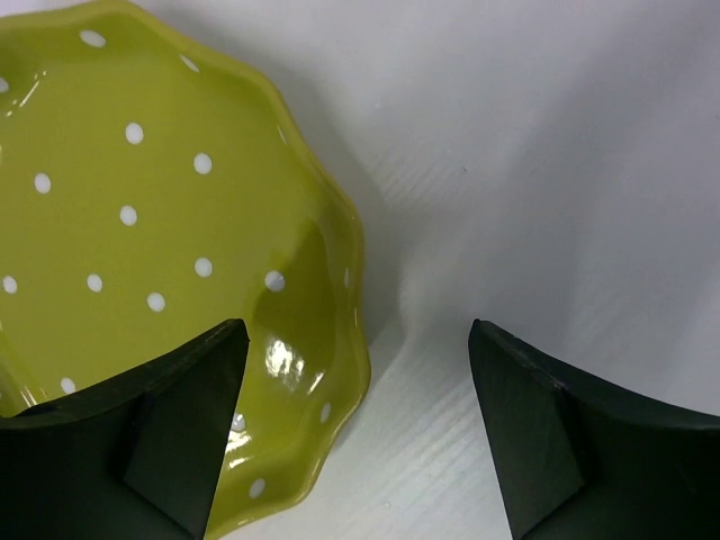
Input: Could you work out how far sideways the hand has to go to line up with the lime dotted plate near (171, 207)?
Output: Best guess: 7.0cm left.
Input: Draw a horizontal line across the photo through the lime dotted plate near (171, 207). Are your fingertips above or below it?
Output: In the photo, the fingertips are below the lime dotted plate near (171, 207).
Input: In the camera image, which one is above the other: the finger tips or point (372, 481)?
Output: The finger tips appear above point (372, 481) in the camera image.
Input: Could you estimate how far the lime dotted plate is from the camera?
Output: Depth: 16.7cm.
